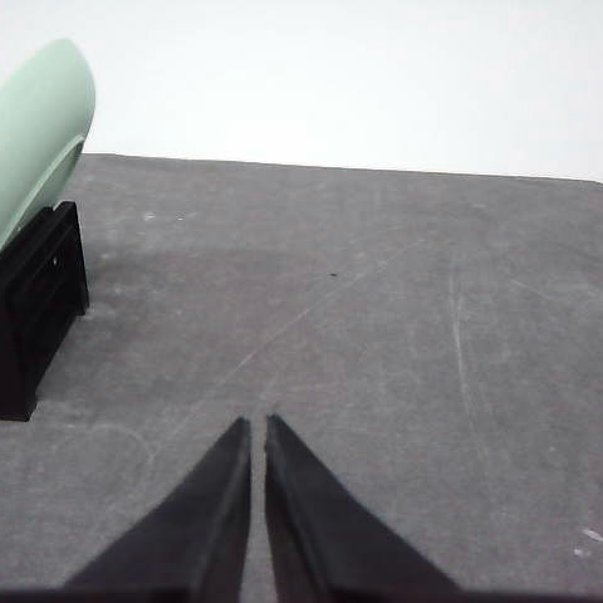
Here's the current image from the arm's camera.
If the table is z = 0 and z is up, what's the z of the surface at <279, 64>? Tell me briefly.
Relative to the table, the height of the surface at <279, 64> is 11.0 centimeters.
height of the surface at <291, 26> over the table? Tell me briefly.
The surface at <291, 26> is 14.9 centimeters above the table.
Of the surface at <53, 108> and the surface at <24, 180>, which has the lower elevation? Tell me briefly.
The one that's lower is the surface at <24, 180>.
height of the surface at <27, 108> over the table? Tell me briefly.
Relative to the table, the height of the surface at <27, 108> is 15.6 centimeters.
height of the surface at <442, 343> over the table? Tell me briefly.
Relative to the table, the height of the surface at <442, 343> is 0.0 centimeters.
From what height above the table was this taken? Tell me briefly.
The lens's height over the table is 21.3 centimeters.
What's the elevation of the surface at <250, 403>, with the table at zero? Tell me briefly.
The surface at <250, 403> is 0.0 centimeters above the table.
